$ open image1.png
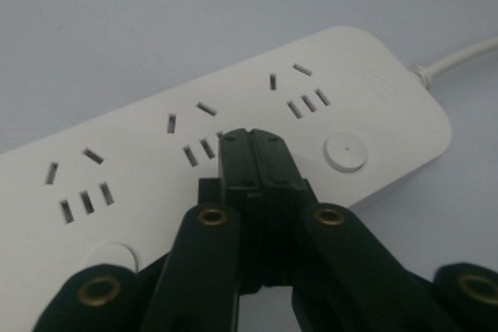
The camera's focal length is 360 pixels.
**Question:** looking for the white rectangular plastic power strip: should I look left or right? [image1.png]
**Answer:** left

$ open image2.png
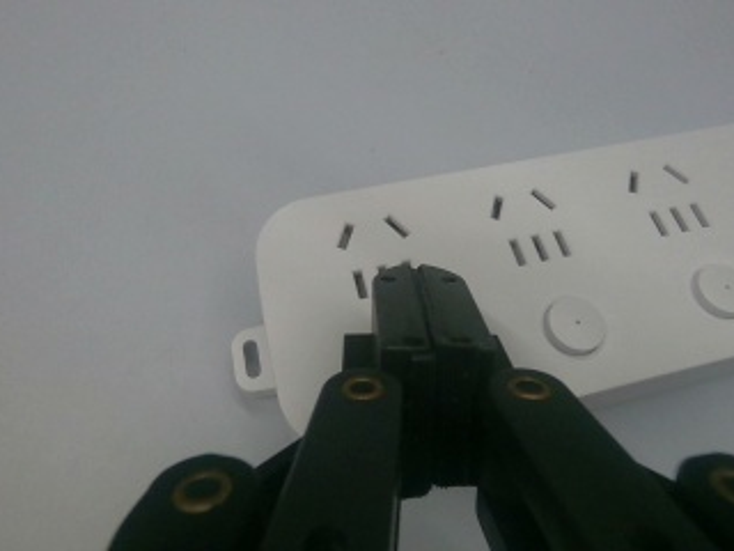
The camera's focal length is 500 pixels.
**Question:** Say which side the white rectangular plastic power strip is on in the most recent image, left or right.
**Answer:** right

